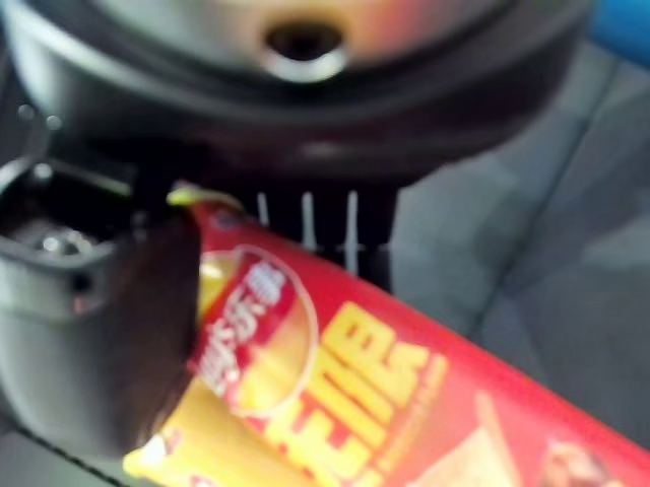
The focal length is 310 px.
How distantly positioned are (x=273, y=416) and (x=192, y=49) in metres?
0.07

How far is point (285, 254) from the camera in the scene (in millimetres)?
80

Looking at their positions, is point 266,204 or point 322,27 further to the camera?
point 266,204

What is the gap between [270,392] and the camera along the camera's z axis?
2.87 inches

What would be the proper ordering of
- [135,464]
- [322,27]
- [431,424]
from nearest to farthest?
[322,27] → [431,424] → [135,464]

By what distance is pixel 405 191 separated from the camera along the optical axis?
26.4 cm

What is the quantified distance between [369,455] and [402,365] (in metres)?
0.02

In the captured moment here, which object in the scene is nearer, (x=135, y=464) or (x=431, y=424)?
(x=431, y=424)

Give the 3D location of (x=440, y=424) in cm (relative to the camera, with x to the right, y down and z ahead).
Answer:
(2.4, 3.6, 6.4)

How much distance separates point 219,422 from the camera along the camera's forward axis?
10.1 centimetres

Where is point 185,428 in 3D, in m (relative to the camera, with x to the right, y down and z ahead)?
(-0.046, 0.058, 0.101)

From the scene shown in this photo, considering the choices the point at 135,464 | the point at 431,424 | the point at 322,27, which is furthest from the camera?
the point at 135,464

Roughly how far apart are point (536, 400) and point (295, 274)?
60 mm

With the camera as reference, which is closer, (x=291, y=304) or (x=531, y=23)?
(x=531, y=23)

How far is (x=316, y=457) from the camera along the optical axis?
0.07 metres

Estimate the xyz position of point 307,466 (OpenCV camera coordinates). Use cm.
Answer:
(-0.4, 4.8, 7.0)

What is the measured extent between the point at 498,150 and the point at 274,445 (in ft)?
0.90

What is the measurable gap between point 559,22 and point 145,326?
0.09m

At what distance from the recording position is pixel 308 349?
0.07 meters

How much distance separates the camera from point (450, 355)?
0.225 feet

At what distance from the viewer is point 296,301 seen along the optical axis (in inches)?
2.93

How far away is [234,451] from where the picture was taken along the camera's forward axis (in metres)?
0.10

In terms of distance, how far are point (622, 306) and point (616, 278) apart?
2.1 cm
